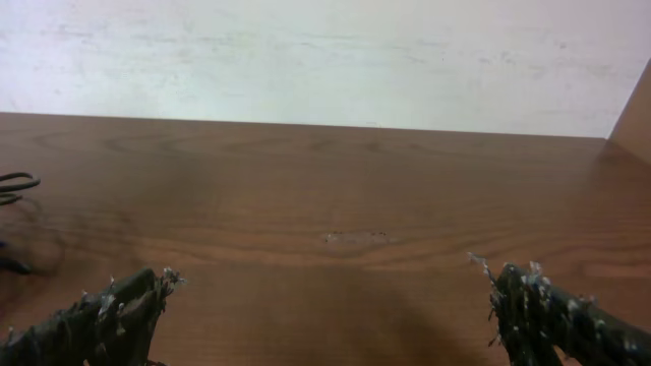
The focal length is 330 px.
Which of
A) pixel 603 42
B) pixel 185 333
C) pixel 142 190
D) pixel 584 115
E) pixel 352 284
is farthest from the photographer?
pixel 584 115

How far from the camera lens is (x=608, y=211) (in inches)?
16.58

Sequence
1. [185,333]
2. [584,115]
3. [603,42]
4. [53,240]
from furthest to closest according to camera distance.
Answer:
[584,115], [603,42], [53,240], [185,333]

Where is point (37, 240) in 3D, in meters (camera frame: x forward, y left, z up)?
(0.337, 0.294, -0.061)

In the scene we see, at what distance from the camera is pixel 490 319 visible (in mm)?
280

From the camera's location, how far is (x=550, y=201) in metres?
0.436

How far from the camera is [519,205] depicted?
0.426 metres

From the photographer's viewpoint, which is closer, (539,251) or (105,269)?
(105,269)

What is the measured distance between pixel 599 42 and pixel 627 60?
65mm

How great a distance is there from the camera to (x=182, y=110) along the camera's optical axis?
60.0 centimetres

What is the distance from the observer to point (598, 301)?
301mm

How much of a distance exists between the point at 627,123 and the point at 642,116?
0.028 meters

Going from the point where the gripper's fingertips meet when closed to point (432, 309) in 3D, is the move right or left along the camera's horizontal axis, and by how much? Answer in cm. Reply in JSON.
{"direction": "right", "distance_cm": 9.7}

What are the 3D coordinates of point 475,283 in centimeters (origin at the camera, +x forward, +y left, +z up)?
(31.4, -14.7, -9.7)

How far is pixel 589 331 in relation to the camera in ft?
0.202

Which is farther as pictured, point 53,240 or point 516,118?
point 516,118

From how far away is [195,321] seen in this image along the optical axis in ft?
0.880

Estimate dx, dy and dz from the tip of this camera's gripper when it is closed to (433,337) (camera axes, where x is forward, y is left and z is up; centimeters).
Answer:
(17.0, -9.0, -9.1)

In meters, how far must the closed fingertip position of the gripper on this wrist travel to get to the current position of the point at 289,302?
0.208

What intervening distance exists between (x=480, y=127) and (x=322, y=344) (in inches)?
20.53

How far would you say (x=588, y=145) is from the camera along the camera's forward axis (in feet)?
1.949

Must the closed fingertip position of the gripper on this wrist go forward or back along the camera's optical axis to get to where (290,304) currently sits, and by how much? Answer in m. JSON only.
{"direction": "forward", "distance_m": 0.191}

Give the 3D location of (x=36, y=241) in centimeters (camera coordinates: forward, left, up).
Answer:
(33.6, 29.4, -6.2)

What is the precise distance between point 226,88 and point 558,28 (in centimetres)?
56.2

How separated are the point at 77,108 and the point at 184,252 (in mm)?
456

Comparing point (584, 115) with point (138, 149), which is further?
point (584, 115)

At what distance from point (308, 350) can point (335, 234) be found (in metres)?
0.136
